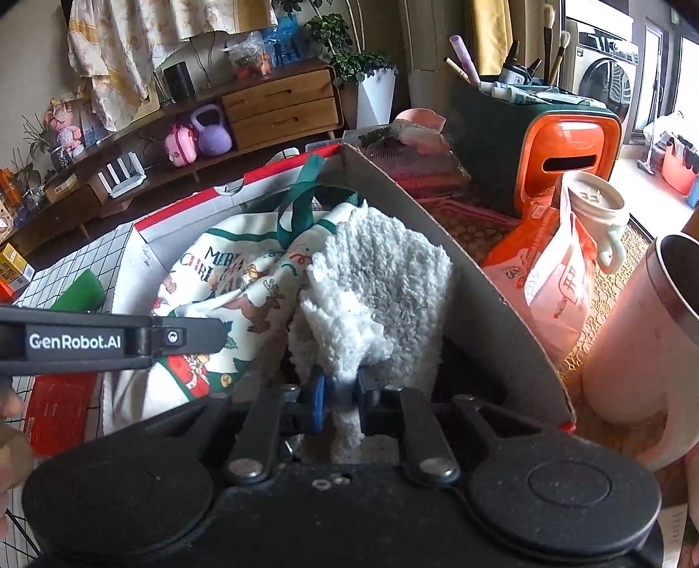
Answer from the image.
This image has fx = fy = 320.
Need depth of point (x=427, y=226) from the camera.
Answer:
It's about 7.6 inches away.
Which is farther out, point (x=369, y=148) or point (x=482, y=282)?
Answer:
Point (x=369, y=148) is deeper.
Quick one: depth of point (x=397, y=271)?
Answer:
I'd estimate 6.0 inches.
If I'm looking through this camera, how far away is point (x=607, y=276)?
Answer:
It's roughly 10.5 inches from the lens.
Let me know the depth of point (x=555, y=245).
Answer:
Somewhere near 7.0 inches.
What's the depth of point (x=133, y=215) in this frame?
Answer:
The camera is 61.4 inches from point (x=133, y=215).
